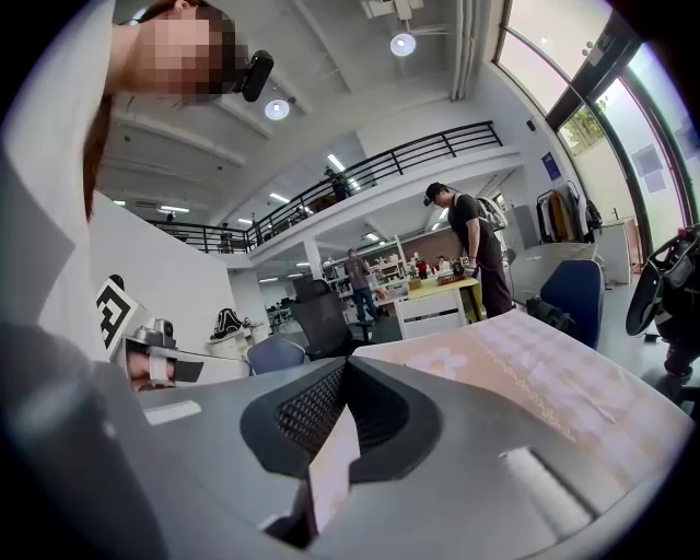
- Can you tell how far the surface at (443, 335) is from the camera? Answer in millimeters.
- 572 millimeters
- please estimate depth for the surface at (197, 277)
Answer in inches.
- 85.2 inches
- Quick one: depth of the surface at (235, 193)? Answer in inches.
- 198.5 inches
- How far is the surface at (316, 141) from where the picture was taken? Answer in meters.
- 3.892 meters
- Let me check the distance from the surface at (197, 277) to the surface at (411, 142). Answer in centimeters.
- 506.4 centimeters
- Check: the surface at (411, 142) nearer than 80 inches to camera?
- no
